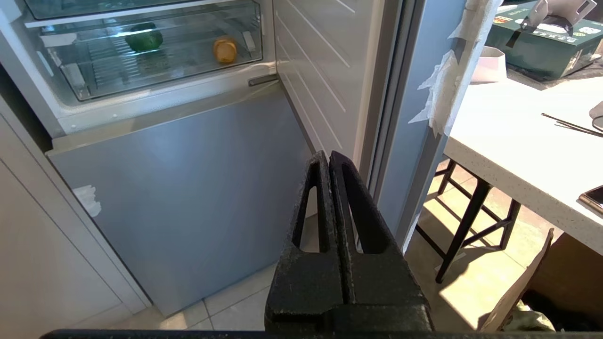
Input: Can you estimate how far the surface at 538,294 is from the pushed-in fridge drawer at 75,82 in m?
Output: About 1.574 meters, straight-line.
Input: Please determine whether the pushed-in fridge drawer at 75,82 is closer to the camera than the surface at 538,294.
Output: yes
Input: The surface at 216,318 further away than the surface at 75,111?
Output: yes
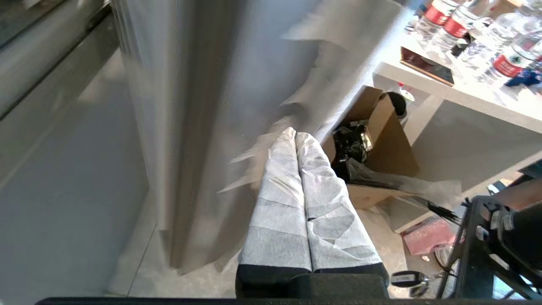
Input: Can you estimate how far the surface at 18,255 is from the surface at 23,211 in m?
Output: About 0.068 meters, straight-line.
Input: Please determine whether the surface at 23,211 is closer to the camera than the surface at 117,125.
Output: yes
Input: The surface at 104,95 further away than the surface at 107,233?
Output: no
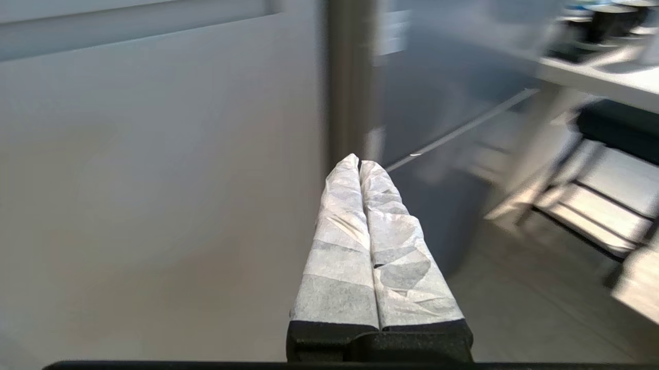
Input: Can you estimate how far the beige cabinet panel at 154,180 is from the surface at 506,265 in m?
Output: About 1.464 meters, straight-line.
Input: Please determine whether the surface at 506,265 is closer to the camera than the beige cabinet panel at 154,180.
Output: no
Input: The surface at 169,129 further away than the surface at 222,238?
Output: no
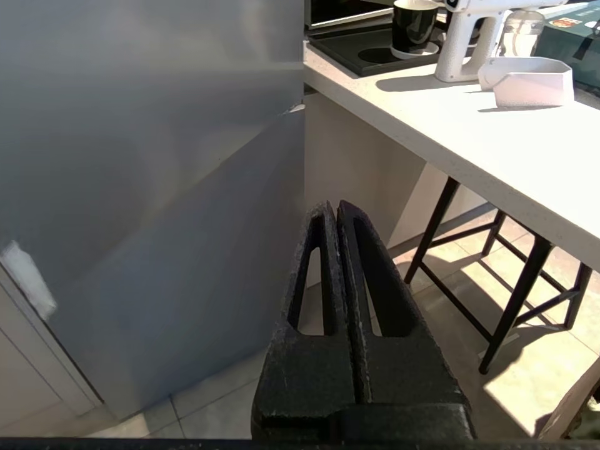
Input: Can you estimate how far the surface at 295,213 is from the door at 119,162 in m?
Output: About 0.445 meters, straight-line.
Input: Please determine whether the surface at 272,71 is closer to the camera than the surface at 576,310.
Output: yes
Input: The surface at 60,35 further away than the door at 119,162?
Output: no
